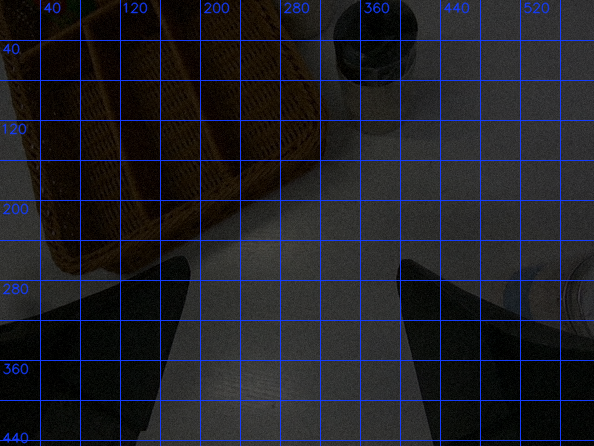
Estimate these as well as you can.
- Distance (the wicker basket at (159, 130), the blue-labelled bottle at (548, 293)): 15.4in
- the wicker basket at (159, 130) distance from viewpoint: 16.1in
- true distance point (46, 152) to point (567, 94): 20.5in
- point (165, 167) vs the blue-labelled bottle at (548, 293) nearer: the blue-labelled bottle at (548, 293)
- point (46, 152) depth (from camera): 15.1in
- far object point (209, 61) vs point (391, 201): point (209, 61)
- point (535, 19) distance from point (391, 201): 8.9in
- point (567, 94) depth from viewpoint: 13.0in
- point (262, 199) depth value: 14.7in
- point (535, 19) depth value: 13.8in
